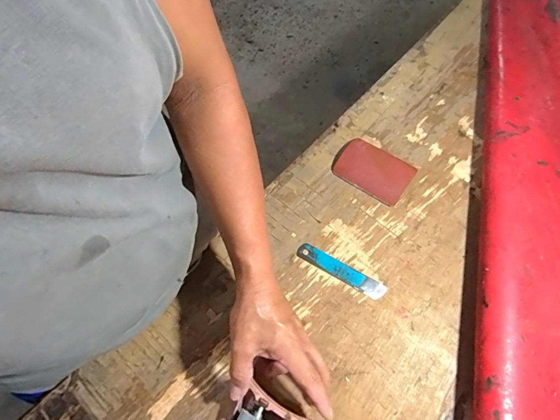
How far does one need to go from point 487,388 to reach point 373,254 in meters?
0.203

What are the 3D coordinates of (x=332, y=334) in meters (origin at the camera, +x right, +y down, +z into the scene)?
(0.070, 0.157, 0.465)

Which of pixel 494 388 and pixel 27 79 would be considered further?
pixel 494 388

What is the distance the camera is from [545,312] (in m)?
0.423

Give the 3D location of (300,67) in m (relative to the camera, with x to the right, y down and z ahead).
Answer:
(0.110, -0.727, 1.772)

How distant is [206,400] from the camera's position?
1.446 feet

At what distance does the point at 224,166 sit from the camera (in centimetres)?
36.2

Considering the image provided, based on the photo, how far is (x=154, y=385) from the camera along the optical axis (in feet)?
1.489

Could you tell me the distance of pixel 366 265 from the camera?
19.77 inches

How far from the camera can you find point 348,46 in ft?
6.248

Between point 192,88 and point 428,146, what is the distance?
418 mm

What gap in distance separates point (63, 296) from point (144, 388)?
23.6 centimetres

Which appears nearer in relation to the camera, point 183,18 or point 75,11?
point 75,11

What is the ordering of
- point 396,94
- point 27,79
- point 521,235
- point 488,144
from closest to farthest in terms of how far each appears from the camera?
1. point 27,79
2. point 521,235
3. point 488,144
4. point 396,94

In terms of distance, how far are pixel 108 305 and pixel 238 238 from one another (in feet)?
0.419

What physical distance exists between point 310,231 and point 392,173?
0.166 m

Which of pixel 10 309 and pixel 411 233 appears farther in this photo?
pixel 411 233

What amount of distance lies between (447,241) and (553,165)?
227 mm

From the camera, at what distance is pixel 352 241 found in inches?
20.51

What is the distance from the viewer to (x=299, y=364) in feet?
1.265

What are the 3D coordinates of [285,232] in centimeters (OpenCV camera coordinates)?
(1.1, 3.2, 53.3)

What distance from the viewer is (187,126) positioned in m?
0.358

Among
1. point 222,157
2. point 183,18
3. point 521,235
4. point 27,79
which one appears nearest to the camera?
point 27,79
